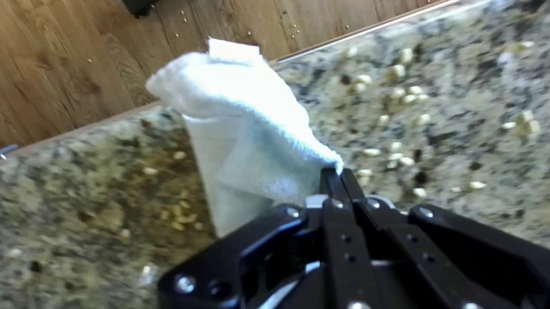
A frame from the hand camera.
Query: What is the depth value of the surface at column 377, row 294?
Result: Close to 7.3 centimetres.
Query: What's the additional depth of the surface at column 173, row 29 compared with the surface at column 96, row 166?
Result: 79.5 centimetres farther.
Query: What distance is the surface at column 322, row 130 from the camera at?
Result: Roughly 23.6 centimetres from the viewpoint.
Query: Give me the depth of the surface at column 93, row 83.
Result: 107.2 centimetres, roughly.
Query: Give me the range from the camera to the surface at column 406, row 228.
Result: Somewhere near 10.3 centimetres.
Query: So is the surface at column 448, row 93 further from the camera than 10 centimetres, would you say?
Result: yes
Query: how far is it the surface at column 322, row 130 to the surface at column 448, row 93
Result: My estimate is 9.6 centimetres.
